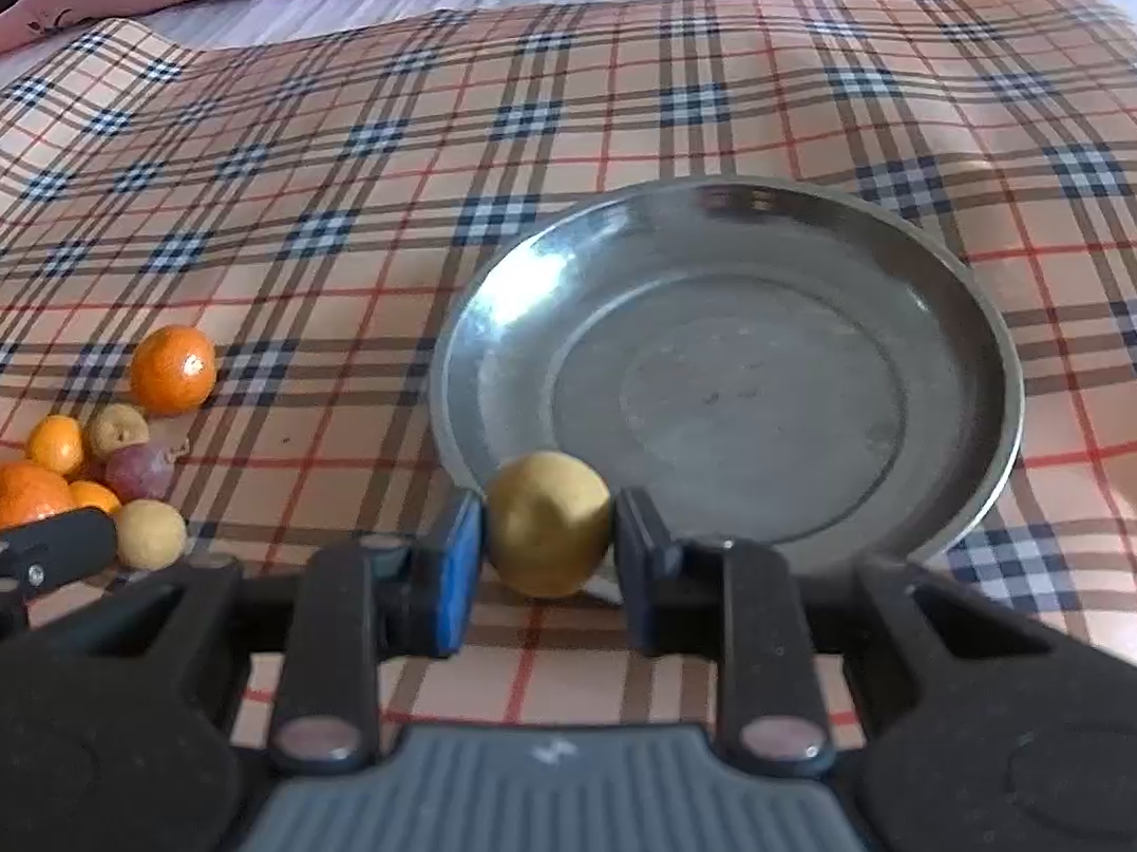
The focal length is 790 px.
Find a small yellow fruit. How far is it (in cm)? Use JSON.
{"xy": [548, 505], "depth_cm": 13.2}
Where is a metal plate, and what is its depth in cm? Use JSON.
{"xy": [759, 352], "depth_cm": 30.5}
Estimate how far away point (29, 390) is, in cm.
35.6
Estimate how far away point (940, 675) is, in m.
0.06
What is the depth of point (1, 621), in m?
0.12
